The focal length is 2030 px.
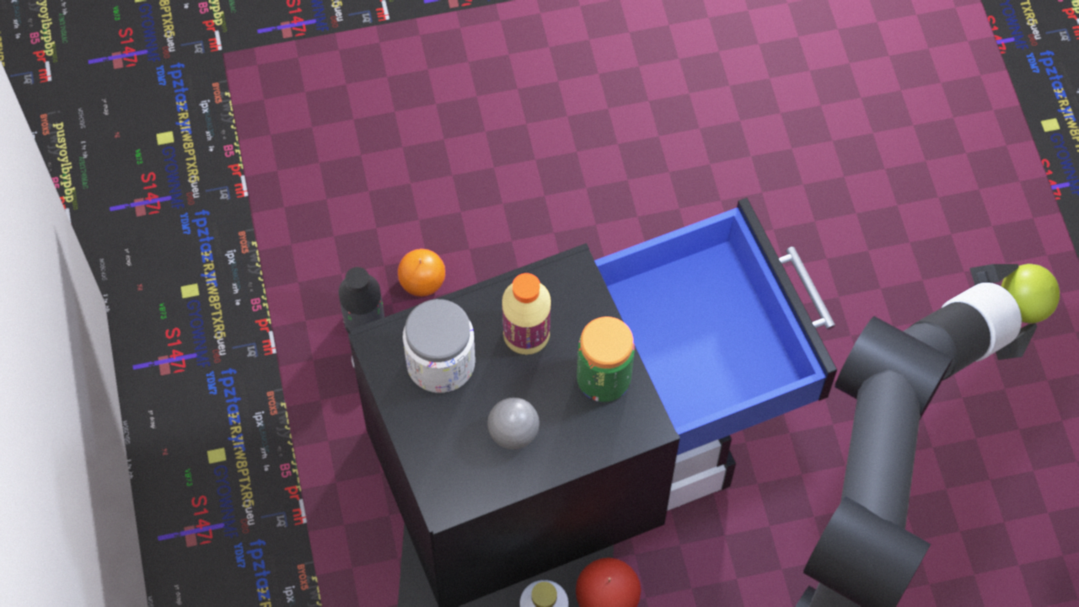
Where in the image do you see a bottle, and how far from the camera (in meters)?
(360,298), 2.539 meters

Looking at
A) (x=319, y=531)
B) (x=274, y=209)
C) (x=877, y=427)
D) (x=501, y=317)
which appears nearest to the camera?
(x=877, y=427)

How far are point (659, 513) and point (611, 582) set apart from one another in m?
0.115

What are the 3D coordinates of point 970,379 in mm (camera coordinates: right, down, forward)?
(553, 98, 2608)

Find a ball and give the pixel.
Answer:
(513, 423)

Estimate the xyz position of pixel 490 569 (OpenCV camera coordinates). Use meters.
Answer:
(-0.058, 0.314, 2.398)

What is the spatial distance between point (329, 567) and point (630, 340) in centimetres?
54.4

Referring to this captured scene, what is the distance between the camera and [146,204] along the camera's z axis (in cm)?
349.6

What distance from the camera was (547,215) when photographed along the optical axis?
106.69 inches

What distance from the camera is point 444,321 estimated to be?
222.0 cm

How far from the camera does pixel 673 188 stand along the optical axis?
8.952 feet

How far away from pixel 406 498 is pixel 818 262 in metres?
0.677

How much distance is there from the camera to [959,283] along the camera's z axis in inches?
105.05

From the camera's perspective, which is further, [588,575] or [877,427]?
[588,575]

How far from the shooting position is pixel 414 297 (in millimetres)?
2656

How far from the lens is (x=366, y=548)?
2.506 meters

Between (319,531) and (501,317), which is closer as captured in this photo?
(501,317)

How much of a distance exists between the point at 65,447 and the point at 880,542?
3.704 ft

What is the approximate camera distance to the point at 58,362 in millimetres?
2731
